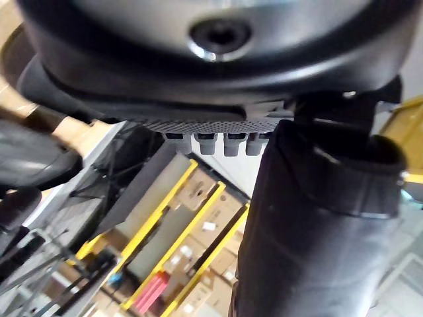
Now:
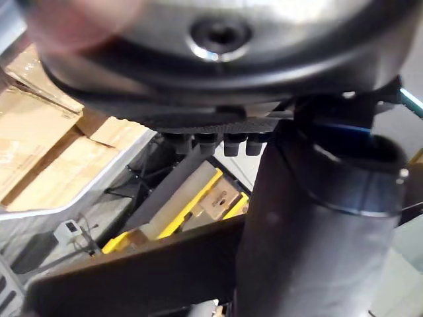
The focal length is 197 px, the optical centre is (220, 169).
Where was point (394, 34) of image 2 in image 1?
on the gripper
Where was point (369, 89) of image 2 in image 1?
on the gripper
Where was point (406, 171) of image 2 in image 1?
on the gripper
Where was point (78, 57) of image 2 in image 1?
moved
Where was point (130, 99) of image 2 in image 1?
on the gripper
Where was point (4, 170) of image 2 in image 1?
out of view
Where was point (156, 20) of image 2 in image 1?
moved
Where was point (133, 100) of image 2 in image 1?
on the gripper
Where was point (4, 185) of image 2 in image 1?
out of view
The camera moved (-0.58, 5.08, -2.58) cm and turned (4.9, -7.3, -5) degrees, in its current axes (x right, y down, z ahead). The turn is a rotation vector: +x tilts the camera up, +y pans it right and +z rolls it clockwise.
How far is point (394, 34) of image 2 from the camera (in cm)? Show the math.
Same point in image 1: it moves with the camera, so can't triangulate
Estimated depth ~ 4.0 cm
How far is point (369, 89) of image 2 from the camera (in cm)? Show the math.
Same point in image 1: it moves with the camera, so can't triangulate
Estimated depth ~ 5.0 cm
